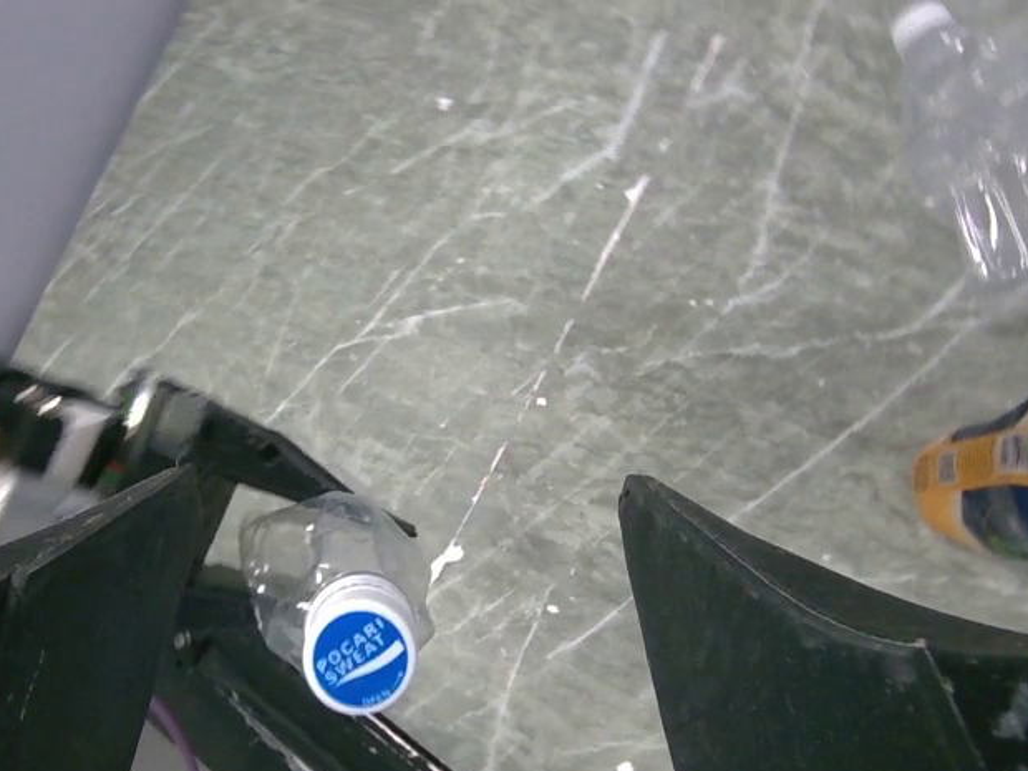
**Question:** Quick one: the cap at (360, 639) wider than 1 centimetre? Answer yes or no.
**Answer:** Yes

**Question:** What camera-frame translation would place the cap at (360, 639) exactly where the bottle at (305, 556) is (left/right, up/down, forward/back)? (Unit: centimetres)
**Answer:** 2.5 centimetres left, 0.7 centimetres up, 6.3 centimetres forward

